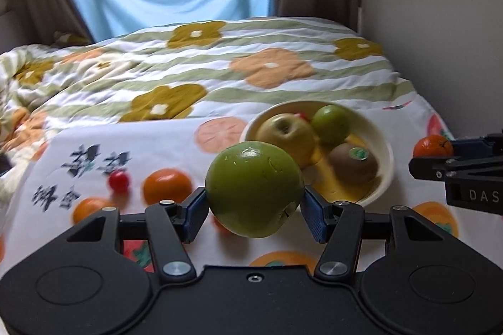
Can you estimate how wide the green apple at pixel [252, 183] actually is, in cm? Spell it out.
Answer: five centimetres
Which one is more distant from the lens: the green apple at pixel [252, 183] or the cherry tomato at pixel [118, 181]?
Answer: the cherry tomato
